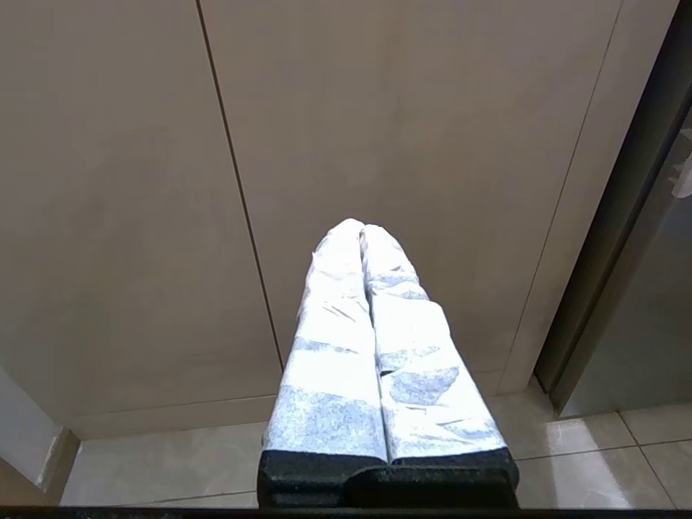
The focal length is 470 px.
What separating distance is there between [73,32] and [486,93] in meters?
0.476

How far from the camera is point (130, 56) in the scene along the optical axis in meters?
0.504

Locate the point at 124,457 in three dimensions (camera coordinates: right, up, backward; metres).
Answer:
(-0.488, -0.435, -0.991)

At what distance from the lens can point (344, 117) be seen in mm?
584

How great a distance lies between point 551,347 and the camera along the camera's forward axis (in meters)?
0.975

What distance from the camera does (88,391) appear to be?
0.905m

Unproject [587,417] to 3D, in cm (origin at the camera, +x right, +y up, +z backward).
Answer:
(50.6, -33.4, -100.8)

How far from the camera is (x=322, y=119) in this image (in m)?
0.582

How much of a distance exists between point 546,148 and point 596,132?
0.067m

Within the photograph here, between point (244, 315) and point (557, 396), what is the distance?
66.5 centimetres

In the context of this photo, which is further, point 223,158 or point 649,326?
point 649,326

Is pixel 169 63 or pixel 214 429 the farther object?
pixel 214 429

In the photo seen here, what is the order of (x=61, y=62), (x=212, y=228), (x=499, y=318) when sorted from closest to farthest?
(x=61, y=62) → (x=212, y=228) → (x=499, y=318)

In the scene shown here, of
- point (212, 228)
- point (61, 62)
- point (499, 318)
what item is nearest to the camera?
point (61, 62)

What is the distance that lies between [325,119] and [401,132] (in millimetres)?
101

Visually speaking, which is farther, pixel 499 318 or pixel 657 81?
pixel 499 318

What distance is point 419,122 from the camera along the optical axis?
1.972 feet

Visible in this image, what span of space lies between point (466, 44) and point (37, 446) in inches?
41.63

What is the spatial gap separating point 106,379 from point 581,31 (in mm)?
951

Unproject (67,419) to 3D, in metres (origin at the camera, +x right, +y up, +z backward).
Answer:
(-0.602, -0.345, -0.965)

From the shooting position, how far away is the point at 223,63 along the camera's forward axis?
522mm

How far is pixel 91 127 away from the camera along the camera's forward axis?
1.806 feet

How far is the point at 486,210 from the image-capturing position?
0.707m
